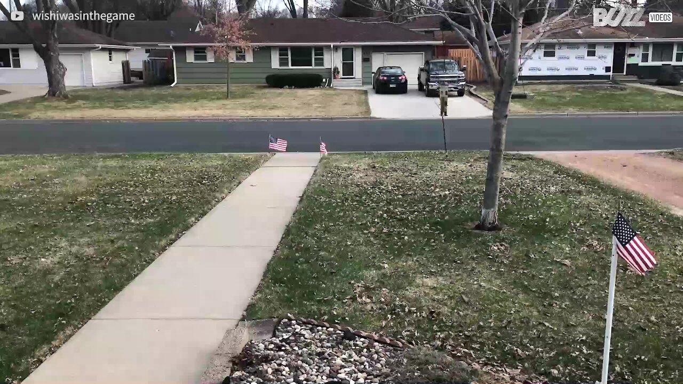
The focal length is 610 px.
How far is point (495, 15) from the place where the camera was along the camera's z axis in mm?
45750

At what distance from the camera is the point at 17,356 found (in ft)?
14.6

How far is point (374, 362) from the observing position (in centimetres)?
419

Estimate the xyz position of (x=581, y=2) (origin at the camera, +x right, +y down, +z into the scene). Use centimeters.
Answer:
(288, -228, 732)

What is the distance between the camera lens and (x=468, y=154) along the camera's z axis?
13.3 m

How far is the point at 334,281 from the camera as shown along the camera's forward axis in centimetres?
595

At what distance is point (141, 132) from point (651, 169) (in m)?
14.1

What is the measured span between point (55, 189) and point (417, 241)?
646 centimetres

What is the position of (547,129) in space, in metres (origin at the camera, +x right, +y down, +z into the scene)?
(6.21, -1.87, 18.34)

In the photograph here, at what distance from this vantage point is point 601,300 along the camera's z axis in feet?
18.0

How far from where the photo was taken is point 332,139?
16781 mm

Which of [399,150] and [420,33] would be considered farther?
[420,33]

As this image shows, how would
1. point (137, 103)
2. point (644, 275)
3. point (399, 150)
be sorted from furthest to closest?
point (137, 103) → point (399, 150) → point (644, 275)

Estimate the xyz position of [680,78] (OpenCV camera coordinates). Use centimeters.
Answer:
(1862, -623, 3347)

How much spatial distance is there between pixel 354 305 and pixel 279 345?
1078mm

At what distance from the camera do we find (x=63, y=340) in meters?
4.75

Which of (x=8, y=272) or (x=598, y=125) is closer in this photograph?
(x=8, y=272)

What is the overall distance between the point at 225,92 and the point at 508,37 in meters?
16.7

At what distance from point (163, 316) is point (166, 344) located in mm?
582

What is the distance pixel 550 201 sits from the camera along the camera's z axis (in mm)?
8906

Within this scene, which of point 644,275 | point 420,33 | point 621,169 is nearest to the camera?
point 644,275

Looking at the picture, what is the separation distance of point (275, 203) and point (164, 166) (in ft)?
13.3

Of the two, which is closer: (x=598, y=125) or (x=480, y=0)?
(x=480, y=0)
